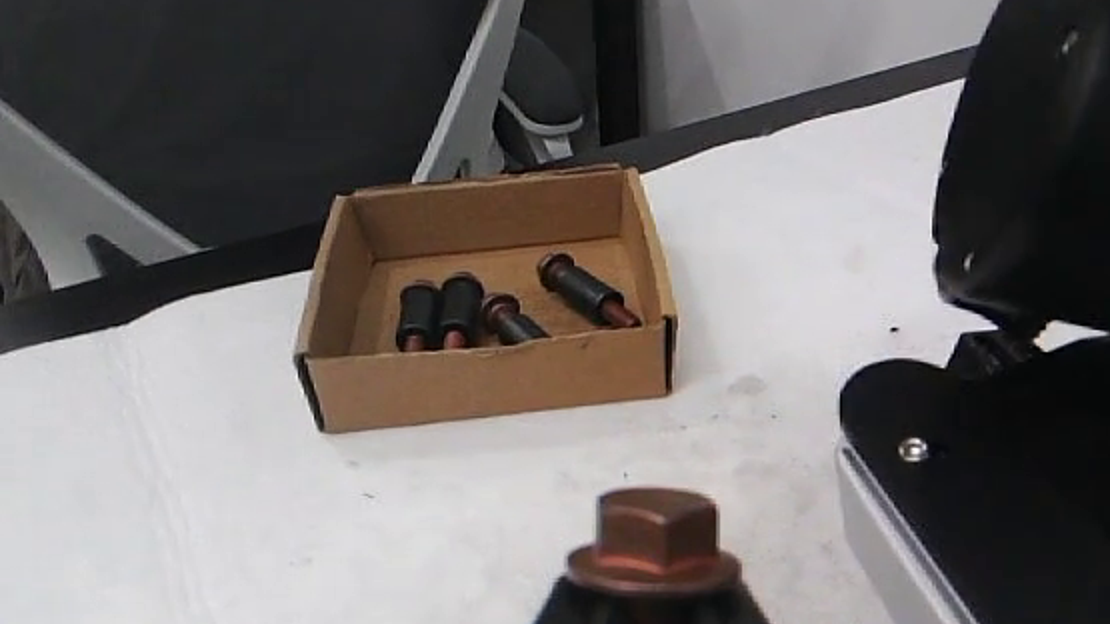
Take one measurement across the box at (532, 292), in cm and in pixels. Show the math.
Real span ~ 15.3 cm
Edges: (302, 316), (668, 279)
Span in the image = sqrt((668 - 302)**2 + (316 - 279)**2) = 368 px
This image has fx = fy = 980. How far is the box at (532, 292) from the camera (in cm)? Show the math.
Distance from the camera = focal length * real span / span in the image = 980 * 15.3 / 368 = 40.7 cm
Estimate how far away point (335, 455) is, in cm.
40.0
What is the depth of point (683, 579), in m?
0.108
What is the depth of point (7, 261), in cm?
91.2
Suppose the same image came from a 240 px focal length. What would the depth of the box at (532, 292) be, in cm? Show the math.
Distance from the camera = focal length * real span / span in the image = 240 * 15.3 / 368 = 10.0 cm
